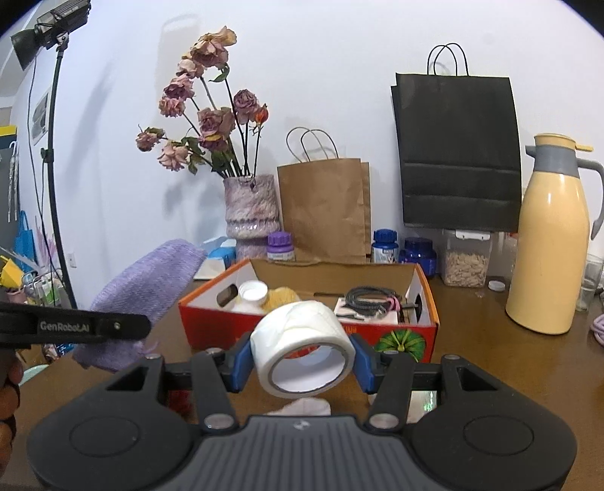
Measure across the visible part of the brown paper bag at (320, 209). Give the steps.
True size: about 20.7 cm
Endpoints: (282, 210), (370, 208)
Size in the image = sqrt((370 - 282)^2 + (210 - 208)^2) = 88 px
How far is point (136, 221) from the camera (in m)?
0.910
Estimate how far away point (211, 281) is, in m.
0.425
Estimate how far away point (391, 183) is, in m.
0.606
